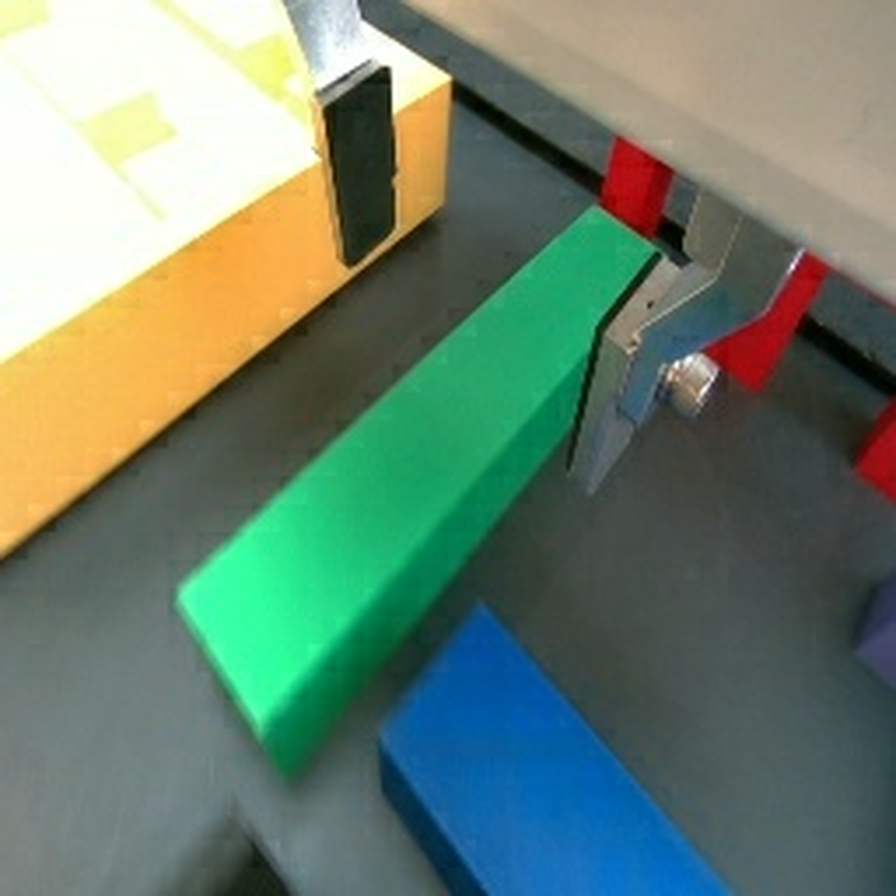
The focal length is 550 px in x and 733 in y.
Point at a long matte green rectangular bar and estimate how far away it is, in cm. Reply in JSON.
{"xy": [302, 603], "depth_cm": 13.9}
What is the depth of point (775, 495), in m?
0.212
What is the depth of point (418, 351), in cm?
23.6
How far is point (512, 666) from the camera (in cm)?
13.4
